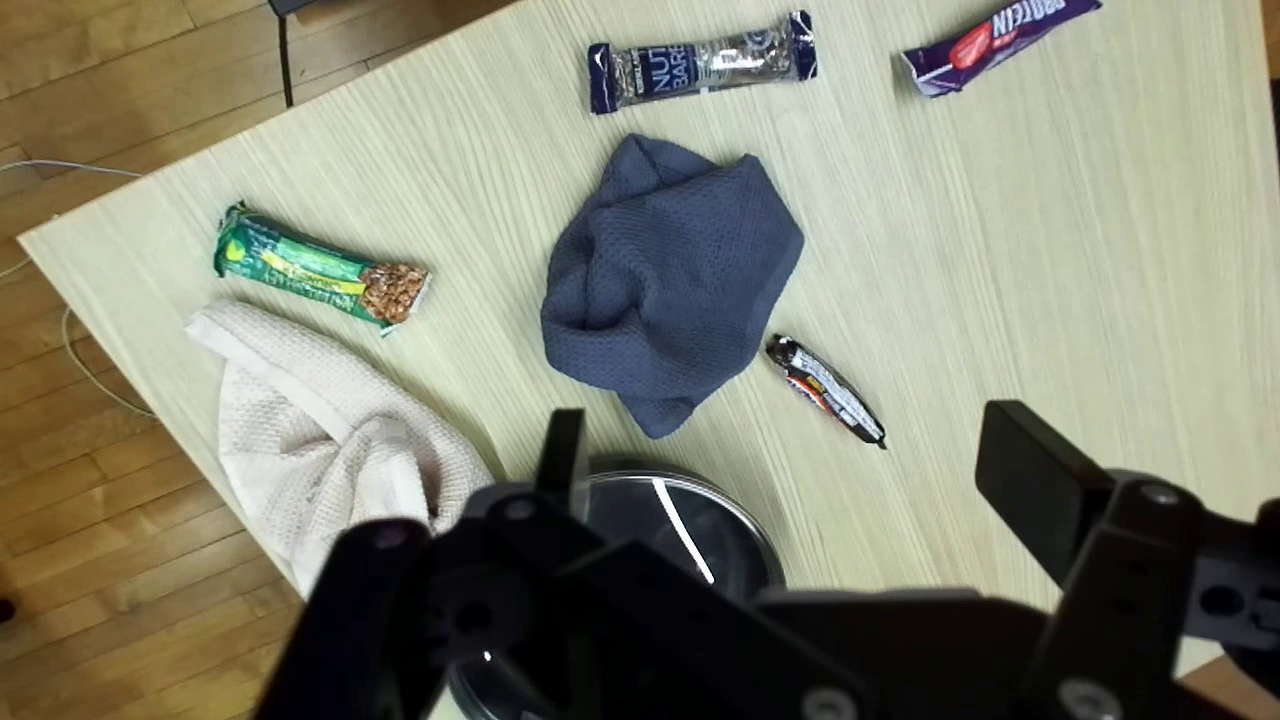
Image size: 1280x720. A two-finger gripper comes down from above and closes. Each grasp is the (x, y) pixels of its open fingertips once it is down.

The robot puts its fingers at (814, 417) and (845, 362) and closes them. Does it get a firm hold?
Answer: Yes

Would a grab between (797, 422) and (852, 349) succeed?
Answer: Yes

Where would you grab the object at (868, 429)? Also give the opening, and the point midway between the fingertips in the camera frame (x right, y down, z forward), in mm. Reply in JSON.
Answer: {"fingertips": [[808, 412], [848, 365]], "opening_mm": 52, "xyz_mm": [155, 23, 621]}

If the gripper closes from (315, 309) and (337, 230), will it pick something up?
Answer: Yes

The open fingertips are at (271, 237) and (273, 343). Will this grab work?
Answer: No

